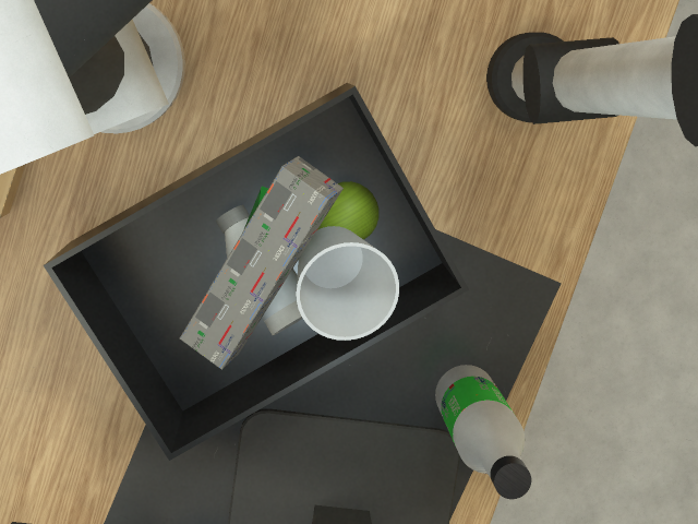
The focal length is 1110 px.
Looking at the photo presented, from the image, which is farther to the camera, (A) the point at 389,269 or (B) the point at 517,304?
(B) the point at 517,304

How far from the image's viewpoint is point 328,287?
101.0 centimetres

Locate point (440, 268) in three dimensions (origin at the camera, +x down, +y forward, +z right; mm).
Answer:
(6, 1058, 87)

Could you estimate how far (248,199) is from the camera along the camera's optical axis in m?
1.049

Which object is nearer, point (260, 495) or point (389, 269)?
point (389, 269)

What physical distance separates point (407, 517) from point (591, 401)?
840 millimetres

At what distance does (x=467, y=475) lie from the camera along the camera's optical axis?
3.661 feet

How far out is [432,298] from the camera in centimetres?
97.4

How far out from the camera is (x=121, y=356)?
0.985 meters

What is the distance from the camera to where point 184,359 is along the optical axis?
3.522 ft

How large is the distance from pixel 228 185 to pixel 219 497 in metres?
0.311

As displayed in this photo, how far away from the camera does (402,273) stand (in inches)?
42.16

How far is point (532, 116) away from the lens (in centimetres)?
89.2

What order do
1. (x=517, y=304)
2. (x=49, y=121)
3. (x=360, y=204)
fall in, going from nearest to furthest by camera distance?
(x=49, y=121), (x=360, y=204), (x=517, y=304)

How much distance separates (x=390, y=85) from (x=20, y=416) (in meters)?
0.476

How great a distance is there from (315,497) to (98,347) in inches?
11.21

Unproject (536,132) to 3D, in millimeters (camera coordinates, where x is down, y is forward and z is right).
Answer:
(-124, 1057, 179)
